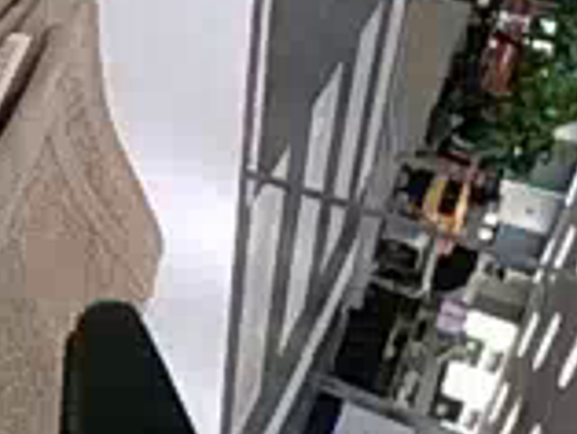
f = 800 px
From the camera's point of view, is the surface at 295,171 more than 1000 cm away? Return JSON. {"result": false}
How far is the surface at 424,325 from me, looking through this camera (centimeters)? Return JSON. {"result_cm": 983.5}
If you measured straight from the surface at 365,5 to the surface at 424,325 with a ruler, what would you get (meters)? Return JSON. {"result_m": 5.308}
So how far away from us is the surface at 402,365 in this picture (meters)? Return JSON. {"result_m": 9.702}
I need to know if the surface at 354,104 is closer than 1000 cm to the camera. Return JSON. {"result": true}
